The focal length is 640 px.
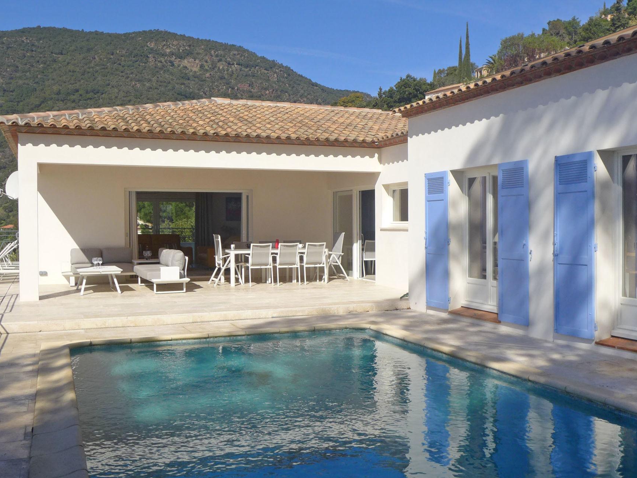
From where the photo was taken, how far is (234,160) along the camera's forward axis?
12420 millimetres

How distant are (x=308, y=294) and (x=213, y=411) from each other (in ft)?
21.1

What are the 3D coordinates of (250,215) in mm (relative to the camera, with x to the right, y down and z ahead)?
(-1696, -580, 16045)

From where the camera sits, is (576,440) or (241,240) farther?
(241,240)

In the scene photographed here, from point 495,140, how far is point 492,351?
9.52 ft

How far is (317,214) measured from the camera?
650 inches

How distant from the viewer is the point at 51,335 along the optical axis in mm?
8429

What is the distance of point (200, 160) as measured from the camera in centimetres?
1214

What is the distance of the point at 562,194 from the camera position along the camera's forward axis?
7192 millimetres

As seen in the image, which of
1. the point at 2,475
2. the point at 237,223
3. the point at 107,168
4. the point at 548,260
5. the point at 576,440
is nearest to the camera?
the point at 2,475

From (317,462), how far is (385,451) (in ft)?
1.71

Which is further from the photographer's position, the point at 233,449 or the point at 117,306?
the point at 117,306

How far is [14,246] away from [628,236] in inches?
536

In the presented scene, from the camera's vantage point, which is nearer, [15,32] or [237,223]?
[237,223]

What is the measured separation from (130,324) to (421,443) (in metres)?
5.53

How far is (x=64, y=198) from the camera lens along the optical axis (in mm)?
14452

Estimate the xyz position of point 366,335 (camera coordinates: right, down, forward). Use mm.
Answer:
(674, 1342, 8837)

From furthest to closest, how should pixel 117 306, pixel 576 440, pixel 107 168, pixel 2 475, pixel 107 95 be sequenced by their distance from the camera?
pixel 107 95
pixel 107 168
pixel 117 306
pixel 576 440
pixel 2 475

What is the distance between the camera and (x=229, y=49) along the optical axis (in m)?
41.6

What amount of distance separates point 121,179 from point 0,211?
21322mm

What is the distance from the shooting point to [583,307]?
22.7 ft

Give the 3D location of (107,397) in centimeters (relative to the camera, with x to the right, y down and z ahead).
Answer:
(-195, 147, 598)

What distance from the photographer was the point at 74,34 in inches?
1479
